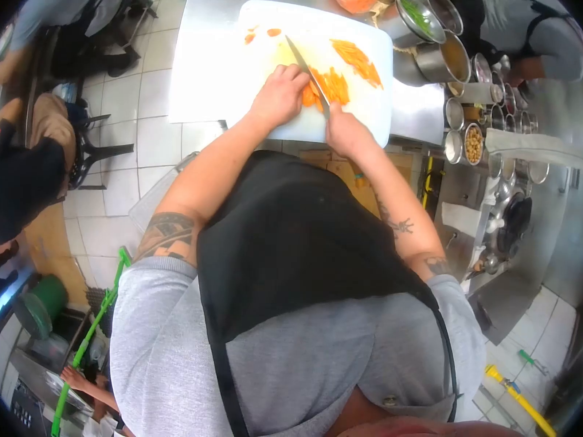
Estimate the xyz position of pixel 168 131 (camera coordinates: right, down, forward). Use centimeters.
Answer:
(-71.4, -49.9, 108.3)

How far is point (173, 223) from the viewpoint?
233 millimetres

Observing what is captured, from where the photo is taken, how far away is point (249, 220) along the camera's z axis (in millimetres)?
233

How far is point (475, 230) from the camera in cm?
94.0

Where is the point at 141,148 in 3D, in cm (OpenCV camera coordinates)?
(-88.3, -41.0, 105.8)

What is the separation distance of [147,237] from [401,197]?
1.250 feet

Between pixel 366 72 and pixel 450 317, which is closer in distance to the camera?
pixel 450 317

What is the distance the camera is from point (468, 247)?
3.694 feet

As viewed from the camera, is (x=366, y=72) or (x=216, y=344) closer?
(x=216, y=344)

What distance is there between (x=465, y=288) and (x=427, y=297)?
1275 millimetres

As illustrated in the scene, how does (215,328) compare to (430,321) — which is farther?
(430,321)

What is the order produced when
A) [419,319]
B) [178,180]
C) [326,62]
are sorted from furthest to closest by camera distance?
[326,62] → [178,180] → [419,319]

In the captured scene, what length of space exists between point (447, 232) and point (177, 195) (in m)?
1.457

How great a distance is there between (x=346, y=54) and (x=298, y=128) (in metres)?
0.218

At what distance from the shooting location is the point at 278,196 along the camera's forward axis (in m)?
0.279

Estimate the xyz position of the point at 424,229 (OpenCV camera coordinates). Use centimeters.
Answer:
(23.1, 2.0, 34.0)

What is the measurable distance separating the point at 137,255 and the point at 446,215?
1.500 meters

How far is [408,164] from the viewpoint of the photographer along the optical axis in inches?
57.86

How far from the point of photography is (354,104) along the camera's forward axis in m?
0.448

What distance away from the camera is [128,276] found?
174mm

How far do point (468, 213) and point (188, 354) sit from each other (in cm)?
143.2

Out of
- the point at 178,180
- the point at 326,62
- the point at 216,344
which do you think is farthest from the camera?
the point at 326,62

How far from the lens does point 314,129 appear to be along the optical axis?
0.461 m
